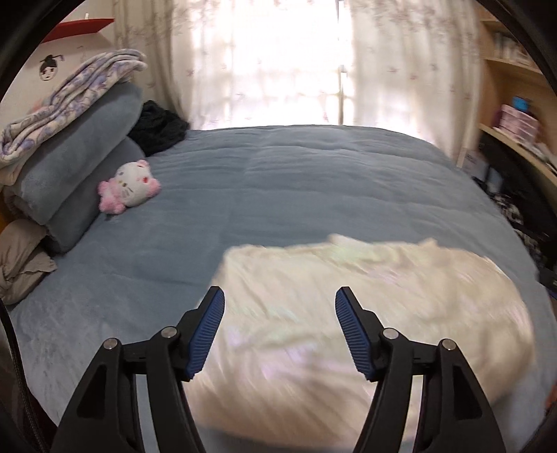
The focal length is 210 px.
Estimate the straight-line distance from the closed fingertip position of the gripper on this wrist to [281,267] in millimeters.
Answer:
204

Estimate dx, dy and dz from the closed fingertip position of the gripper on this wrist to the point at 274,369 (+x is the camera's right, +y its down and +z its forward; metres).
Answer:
(-0.003, 0.127, 0.095)

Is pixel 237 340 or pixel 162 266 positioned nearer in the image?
pixel 237 340

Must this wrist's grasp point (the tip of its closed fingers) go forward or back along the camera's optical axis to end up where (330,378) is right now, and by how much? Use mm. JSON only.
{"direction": "forward", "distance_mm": 83}

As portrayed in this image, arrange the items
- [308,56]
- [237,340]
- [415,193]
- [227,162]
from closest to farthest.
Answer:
[237,340], [415,193], [227,162], [308,56]

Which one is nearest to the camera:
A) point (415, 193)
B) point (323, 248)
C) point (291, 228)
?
point (323, 248)

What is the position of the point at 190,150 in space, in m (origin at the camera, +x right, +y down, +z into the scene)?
(-0.411, -0.408, 0.894)

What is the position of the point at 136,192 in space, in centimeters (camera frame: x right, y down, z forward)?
(-44.3, -13.8, 56.0)

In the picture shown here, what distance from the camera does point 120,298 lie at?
0.334 meters

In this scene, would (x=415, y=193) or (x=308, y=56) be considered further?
(x=308, y=56)

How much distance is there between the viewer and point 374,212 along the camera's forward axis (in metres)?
0.499

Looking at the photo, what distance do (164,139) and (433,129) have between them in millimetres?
1561

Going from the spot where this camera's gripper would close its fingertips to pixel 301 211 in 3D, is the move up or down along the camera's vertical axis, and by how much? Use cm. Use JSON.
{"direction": "up", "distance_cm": 9.6}

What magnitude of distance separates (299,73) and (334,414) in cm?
136.0

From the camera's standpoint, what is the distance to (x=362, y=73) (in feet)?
2.852

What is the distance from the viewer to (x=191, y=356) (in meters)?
0.065

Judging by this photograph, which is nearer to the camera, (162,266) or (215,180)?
(162,266)

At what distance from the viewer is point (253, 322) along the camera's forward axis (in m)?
0.269

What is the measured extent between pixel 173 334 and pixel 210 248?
388 millimetres

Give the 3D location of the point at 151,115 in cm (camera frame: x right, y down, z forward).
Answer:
(-71.5, -68.9, 92.2)

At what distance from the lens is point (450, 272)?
0.954ft

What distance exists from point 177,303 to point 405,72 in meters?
1.443

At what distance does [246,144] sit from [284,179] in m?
0.381

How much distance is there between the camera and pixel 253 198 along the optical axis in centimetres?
56.6

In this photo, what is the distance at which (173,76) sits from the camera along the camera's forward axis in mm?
914

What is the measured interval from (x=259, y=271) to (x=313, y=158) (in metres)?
0.537

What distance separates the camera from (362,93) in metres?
0.962
